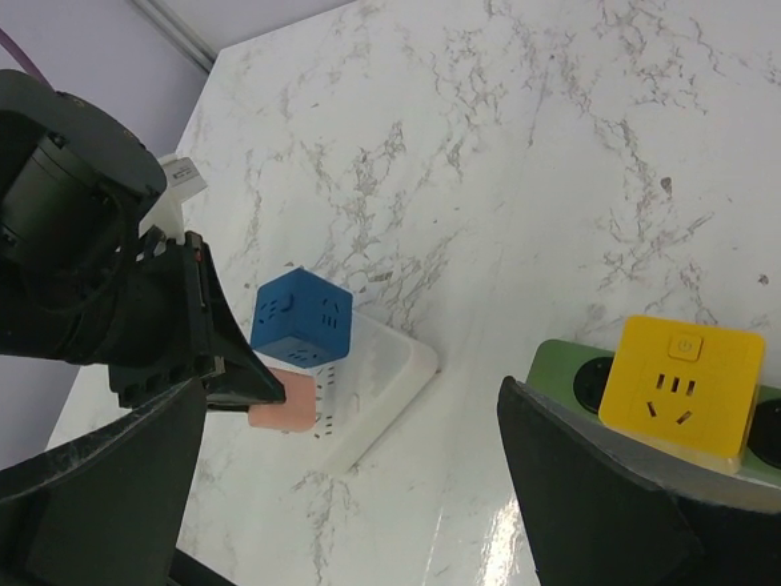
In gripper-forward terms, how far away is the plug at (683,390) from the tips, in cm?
5 cm

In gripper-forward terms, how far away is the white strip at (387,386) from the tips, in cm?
13 cm

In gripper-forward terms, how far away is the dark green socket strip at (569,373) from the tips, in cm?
11 cm

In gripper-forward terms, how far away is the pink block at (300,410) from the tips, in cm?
12 cm

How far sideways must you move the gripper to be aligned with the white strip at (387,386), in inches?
Right: 1 in

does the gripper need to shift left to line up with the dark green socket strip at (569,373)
No

